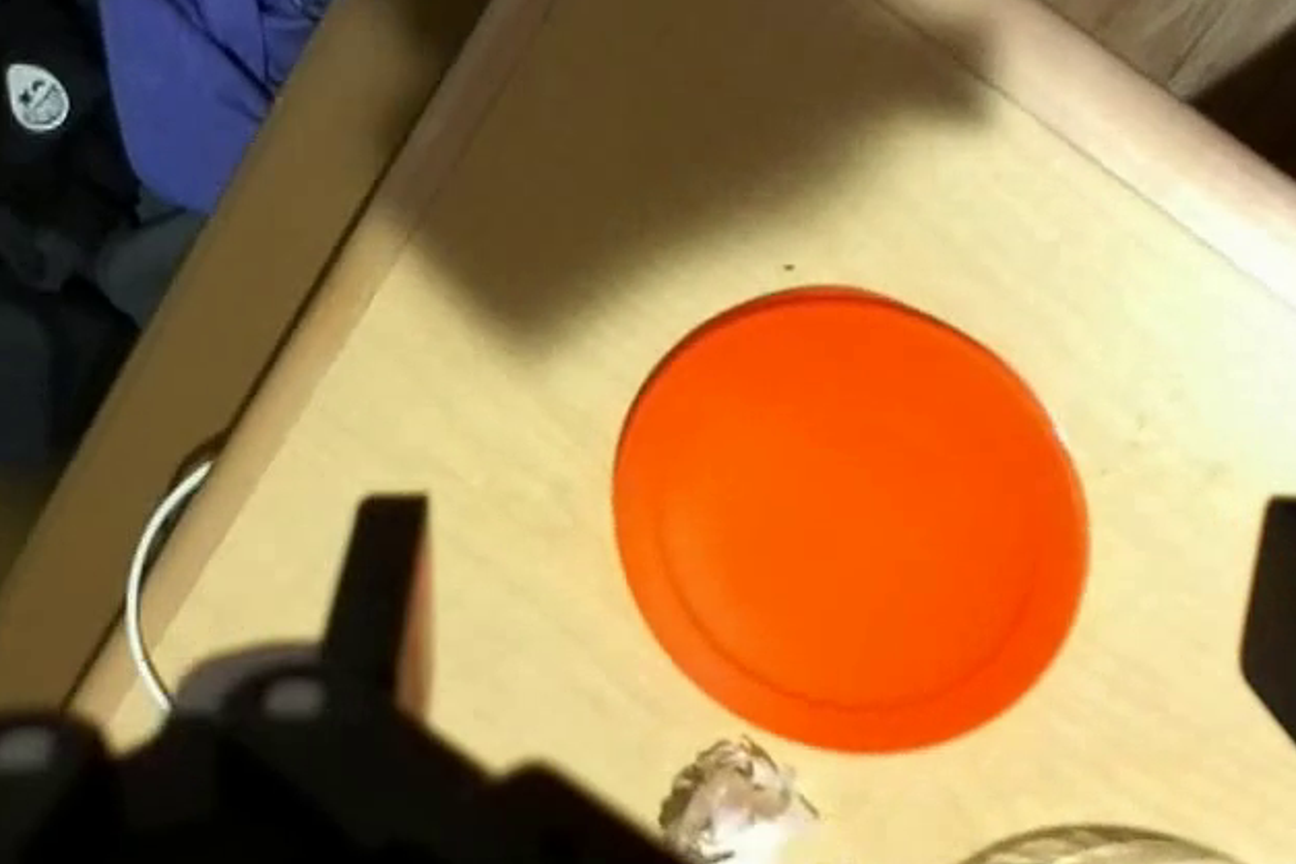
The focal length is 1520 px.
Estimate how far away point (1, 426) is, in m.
0.861
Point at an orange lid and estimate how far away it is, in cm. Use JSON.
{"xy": [846, 488], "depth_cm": 48.7}
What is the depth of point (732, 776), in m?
0.524
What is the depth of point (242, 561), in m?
0.593
